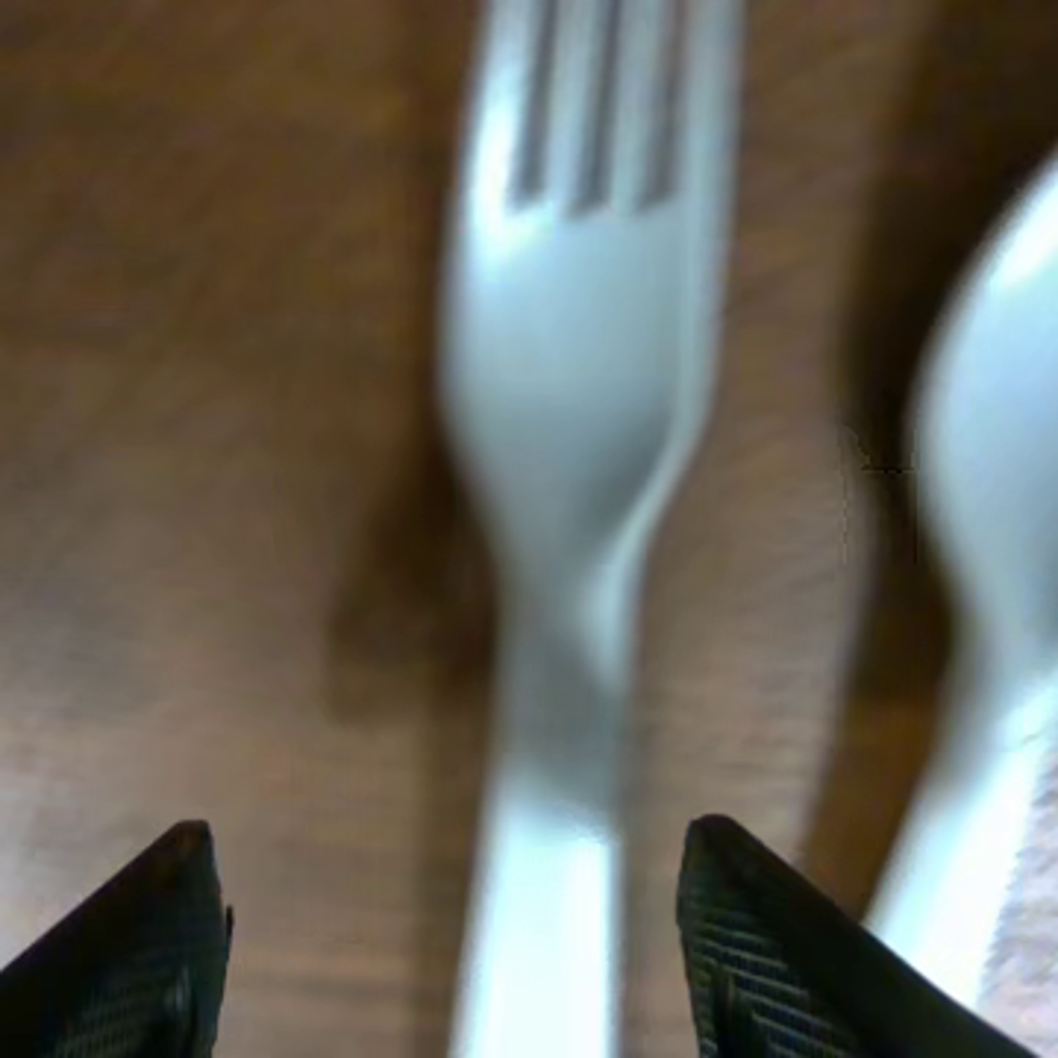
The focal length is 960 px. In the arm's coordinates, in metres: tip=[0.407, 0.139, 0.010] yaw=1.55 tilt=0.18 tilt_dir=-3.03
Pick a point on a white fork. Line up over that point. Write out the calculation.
White fork: at (592, 210)
Where the gripper would land: (458, 768)
Error right in the image ≈ 0.012 m
Error up in the image ≈ 0.063 m
Image right, in the arm's axes = (cos(yaw), sin(yaw)) = (cos(1.55), sin(1.55)) = (0.021, 1.000)
Image up, in the arm's axes = (-sin(yaw), cos(yaw)) = (-1.000, 0.021)
Move = error right · image right + error up · image up = 0.012 · (0.021, 1.000) + 0.063 · (-1.000, 0.021) = (-0.063, 0.013) m
New position = tip + move = (0.407, 0.139) + (-0.063, 0.013) = (0.344, 0.152) m
Distance to move = √((-0.063)² + 0.013²) = 0.064 m
Already lined up (within 0.02 m)? 0.064 ≥ 0.02, so no
